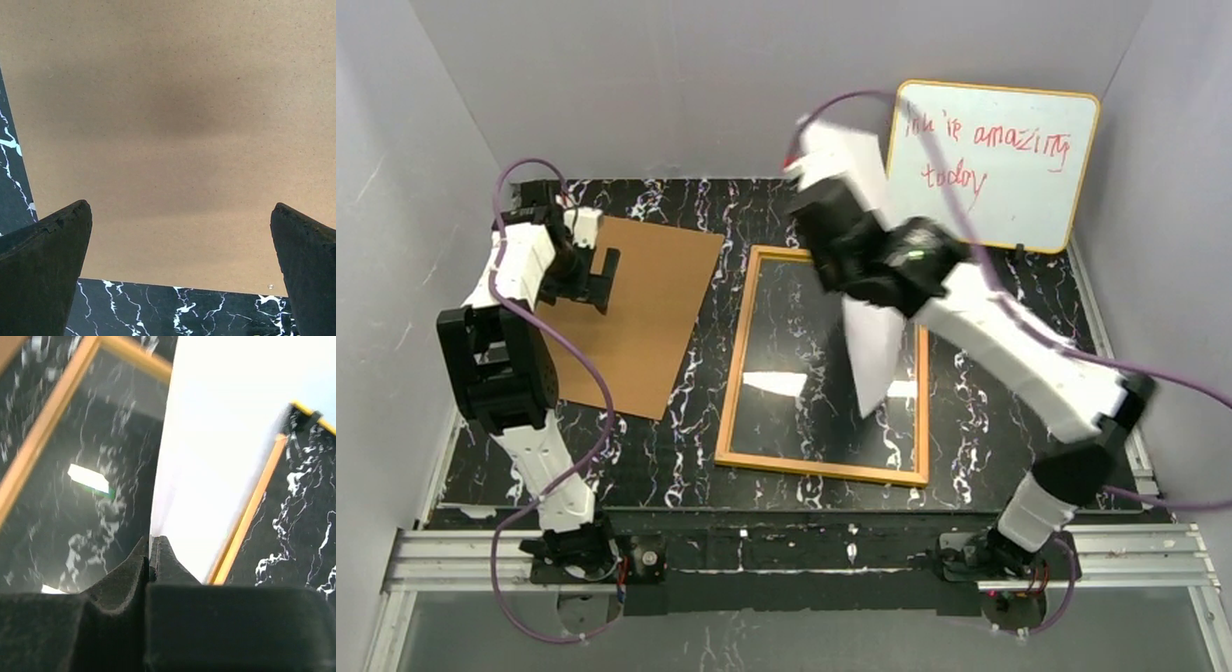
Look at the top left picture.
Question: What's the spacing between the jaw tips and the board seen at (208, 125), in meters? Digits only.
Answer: 0.069

